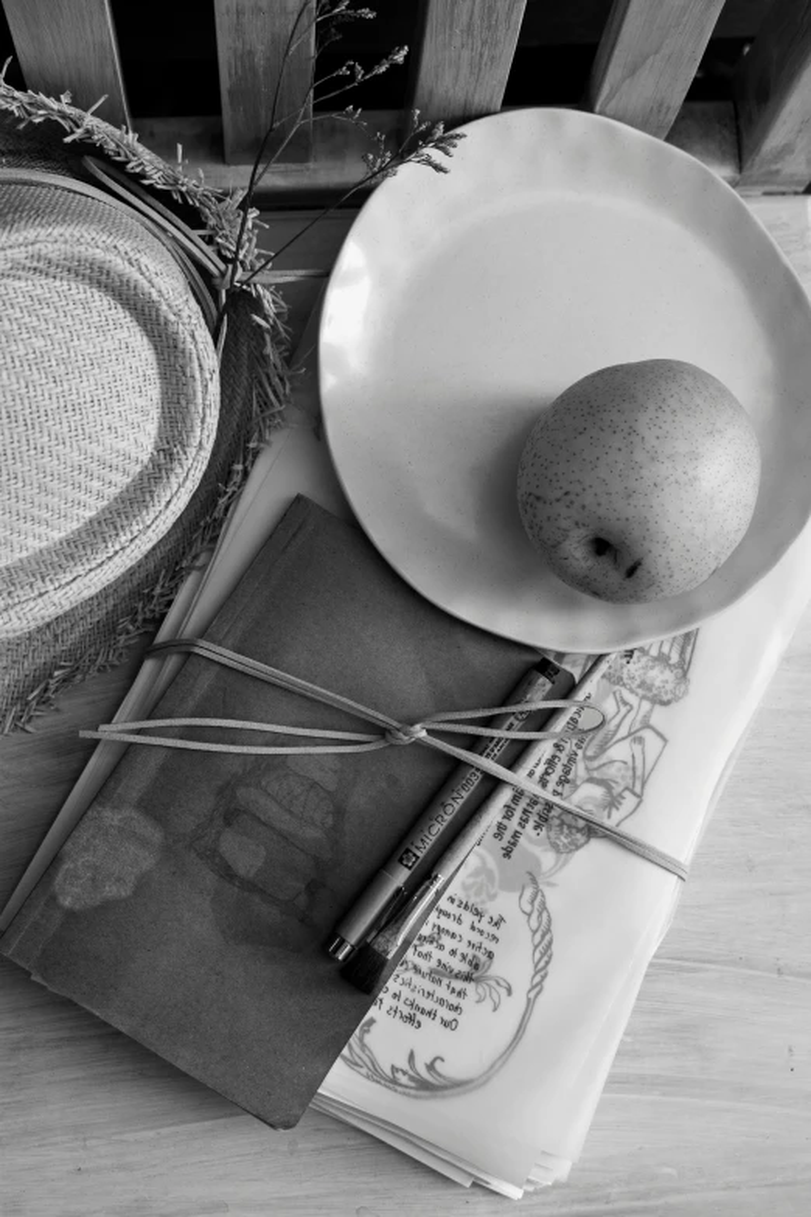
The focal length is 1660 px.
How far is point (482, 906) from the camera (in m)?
0.618
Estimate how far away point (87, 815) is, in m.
0.596
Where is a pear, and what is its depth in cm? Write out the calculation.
Pixel: (639, 481)
Edges: (555, 571), (726, 387)
Apparent size = sqrt((726 - 555)**2 + (571 - 387)**2) = 251 px
Physical size ~ 8.5 cm
Distance = focal length * physical size / apparent size = 1660 * 8.5 / 251 = 56.2 cm
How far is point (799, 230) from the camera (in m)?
0.689
